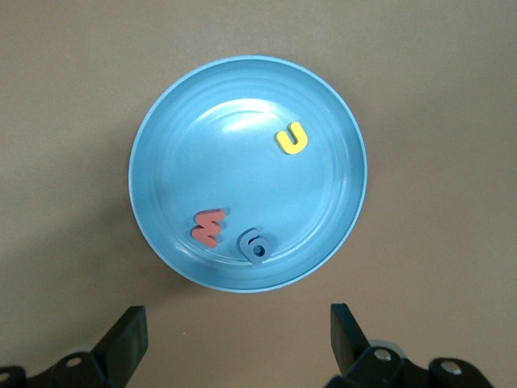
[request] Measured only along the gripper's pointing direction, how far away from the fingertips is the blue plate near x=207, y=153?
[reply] 11.3 centimeters
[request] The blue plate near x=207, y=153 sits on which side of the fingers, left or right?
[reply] left
